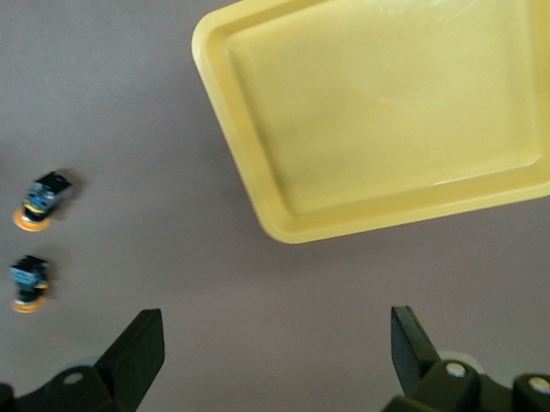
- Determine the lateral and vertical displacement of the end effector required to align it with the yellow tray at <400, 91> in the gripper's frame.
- Right: 112 millimeters, then up: 115 millimeters.
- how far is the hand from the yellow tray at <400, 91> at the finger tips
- Around 290 millimeters.
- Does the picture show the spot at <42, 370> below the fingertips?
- Yes.
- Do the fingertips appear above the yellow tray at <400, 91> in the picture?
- No.
